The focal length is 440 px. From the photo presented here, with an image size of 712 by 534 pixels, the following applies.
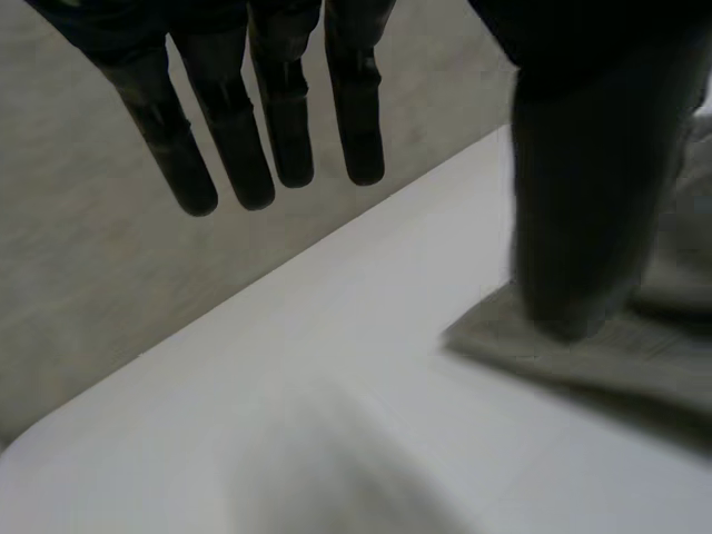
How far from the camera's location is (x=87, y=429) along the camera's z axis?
49.2cm

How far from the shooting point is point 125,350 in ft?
2.05

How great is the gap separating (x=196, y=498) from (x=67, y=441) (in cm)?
28.0

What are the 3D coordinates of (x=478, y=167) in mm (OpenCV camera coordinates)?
(196, -166, 702)

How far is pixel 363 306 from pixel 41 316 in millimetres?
438

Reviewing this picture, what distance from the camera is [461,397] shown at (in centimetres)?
29.0

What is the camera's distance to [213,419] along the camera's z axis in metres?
0.40

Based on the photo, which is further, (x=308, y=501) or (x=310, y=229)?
(x=310, y=229)

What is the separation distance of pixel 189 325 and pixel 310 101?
15.59 inches

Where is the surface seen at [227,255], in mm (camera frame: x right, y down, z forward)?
(-199, -24, 672)

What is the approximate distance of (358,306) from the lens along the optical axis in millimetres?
468

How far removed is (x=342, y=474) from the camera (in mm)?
277

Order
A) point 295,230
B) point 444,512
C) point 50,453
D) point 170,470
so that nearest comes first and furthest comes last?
point 444,512 → point 170,470 → point 50,453 → point 295,230

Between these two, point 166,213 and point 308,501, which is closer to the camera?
point 308,501

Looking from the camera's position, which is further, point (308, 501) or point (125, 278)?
point (125, 278)

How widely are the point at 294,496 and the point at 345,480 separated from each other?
3.6cm

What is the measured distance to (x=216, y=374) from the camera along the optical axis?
0.47 metres

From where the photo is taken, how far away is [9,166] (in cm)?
53.1

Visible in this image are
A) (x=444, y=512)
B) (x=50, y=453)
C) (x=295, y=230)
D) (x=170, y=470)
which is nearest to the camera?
(x=444, y=512)

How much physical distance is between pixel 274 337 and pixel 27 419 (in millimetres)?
382

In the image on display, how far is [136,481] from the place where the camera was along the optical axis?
14.34 inches

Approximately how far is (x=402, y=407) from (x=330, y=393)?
0.07 metres

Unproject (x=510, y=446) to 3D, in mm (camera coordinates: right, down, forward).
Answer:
(86, 99, 244)
